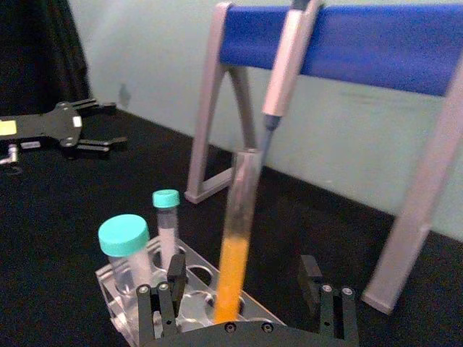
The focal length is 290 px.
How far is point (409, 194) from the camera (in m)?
0.251
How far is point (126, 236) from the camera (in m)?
0.198
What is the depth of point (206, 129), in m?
0.401
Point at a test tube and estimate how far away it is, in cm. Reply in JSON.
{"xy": [247, 173], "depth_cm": 18.2}
